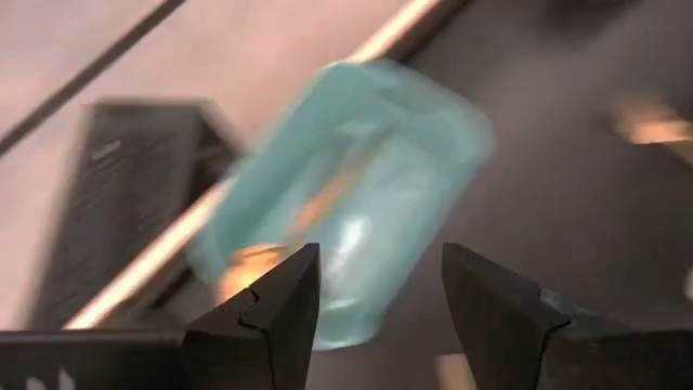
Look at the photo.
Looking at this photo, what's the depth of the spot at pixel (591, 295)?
Roughly 29.7 cm.

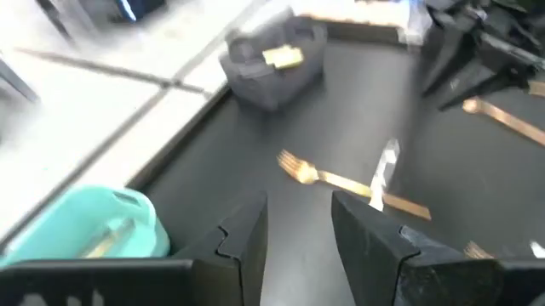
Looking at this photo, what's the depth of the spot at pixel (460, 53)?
Roughly 28.9 cm.

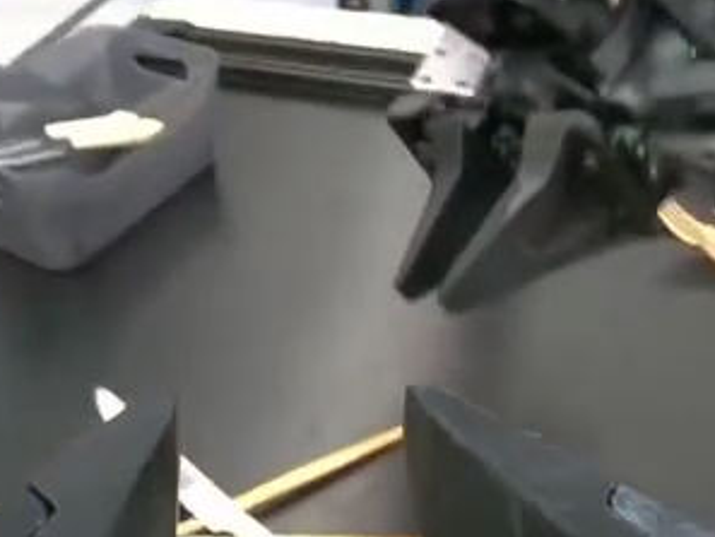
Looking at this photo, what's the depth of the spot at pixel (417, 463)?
Roughly 10.2 cm.

